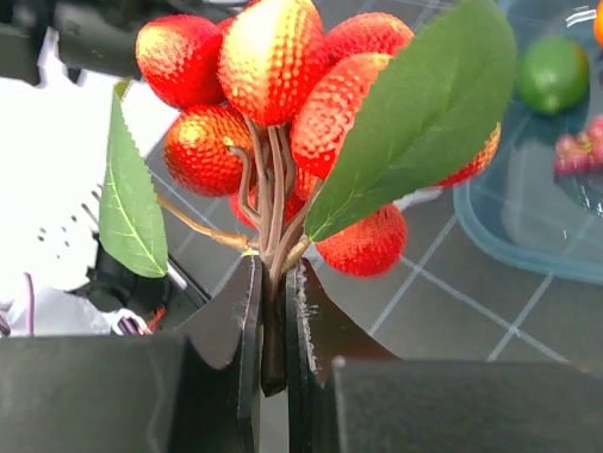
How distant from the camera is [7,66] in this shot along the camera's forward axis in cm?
24.1

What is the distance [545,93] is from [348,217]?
0.421 m

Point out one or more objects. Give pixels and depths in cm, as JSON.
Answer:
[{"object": "green lime", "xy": [553, 75], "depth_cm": 45.1}, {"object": "teal translucent tub", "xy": [521, 229], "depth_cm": 46.7}]

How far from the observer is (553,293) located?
433 millimetres

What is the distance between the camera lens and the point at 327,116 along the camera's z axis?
129 millimetres

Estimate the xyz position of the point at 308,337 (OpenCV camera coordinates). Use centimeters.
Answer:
(0.1, 1.9, 8.2)

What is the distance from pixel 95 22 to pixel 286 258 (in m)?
0.197

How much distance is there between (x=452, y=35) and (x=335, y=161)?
0.043 metres

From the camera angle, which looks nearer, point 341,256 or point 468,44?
point 468,44

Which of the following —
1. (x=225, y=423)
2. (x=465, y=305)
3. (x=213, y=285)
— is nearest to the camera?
(x=225, y=423)

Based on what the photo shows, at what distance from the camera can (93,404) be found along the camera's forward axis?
31mm

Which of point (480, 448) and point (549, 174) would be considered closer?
point (480, 448)

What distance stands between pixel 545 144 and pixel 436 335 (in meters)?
0.226

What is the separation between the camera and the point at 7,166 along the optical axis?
749mm

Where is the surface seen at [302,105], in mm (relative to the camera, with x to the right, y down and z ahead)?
(0, -36, 138)

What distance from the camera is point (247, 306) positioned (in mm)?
96

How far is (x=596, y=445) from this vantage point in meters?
0.031

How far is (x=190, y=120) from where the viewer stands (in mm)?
153
